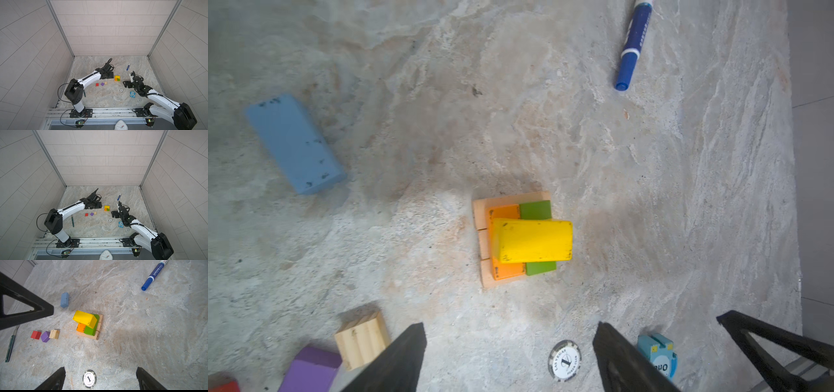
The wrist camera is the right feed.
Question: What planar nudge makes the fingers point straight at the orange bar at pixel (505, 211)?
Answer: Correction is 0.2 cm to the left and 0.2 cm up.

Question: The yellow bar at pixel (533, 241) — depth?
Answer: About 16.1 cm.

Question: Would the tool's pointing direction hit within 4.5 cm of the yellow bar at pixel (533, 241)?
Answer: Yes

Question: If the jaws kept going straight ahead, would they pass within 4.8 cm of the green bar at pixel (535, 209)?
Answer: Yes

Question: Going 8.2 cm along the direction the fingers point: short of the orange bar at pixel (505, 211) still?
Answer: Yes

